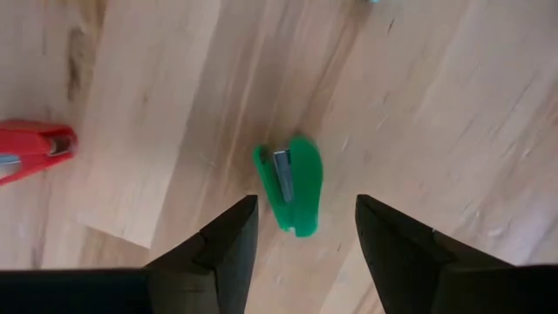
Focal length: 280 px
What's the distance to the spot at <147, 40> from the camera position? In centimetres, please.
It's about 11.7 centimetres away.
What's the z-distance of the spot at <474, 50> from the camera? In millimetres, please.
About 112 millimetres.
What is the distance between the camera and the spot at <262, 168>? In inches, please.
About 4.4 inches from the camera.
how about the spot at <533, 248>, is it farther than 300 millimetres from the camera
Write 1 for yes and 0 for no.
0
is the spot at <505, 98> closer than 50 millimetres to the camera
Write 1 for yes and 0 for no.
0
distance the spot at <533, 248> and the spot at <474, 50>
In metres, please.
Just about 0.095 metres.
